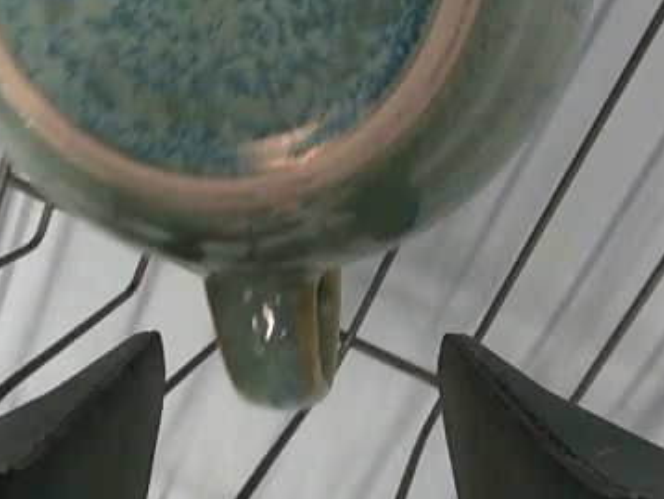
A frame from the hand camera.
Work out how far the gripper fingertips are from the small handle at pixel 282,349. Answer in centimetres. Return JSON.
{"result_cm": 2.4}
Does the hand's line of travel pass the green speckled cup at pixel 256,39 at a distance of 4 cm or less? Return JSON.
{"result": false}
